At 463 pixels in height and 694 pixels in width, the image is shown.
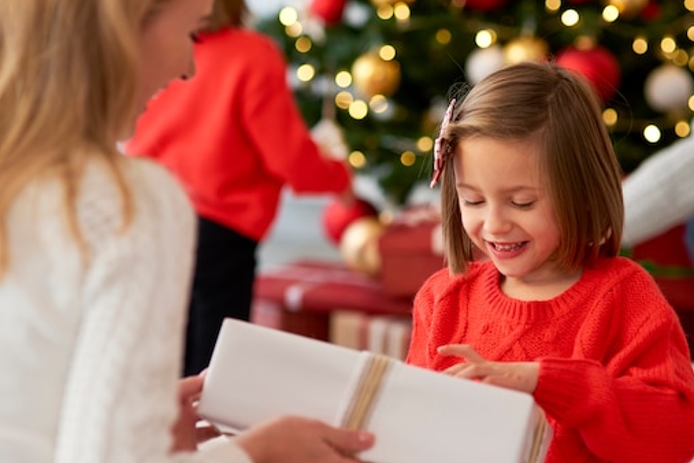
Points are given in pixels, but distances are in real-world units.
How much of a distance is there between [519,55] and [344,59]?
2.56 feet

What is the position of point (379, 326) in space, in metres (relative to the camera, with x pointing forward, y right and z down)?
(5.25, 0.08, 0.23)

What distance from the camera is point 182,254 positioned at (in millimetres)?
1824

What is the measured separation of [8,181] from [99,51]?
5.5 inches

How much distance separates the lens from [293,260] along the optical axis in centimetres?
688

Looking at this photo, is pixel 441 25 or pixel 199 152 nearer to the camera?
pixel 199 152

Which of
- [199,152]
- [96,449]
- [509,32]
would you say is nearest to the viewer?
[96,449]

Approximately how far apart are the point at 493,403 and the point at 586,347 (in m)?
0.32

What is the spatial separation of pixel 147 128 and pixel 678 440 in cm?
244

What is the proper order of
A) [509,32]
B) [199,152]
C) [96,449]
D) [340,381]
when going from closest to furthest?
[96,449] < [340,381] < [199,152] < [509,32]

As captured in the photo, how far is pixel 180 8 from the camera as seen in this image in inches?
75.6

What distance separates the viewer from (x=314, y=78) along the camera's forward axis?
6.05 metres

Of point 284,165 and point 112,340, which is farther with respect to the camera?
point 284,165

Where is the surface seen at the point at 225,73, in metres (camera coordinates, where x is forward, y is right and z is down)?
(4.49, -0.25, -0.32)

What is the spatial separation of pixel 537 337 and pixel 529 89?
0.90 ft

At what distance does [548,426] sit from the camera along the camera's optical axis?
7.18 ft

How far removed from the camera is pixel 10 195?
5.75 ft

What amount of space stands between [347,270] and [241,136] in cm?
147

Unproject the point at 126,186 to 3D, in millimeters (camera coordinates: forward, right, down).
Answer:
(1779, -178, -36)

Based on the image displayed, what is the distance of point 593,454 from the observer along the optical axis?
235cm

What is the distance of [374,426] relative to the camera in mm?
2111

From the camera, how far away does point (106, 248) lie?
1745mm

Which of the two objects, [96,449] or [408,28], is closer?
[96,449]
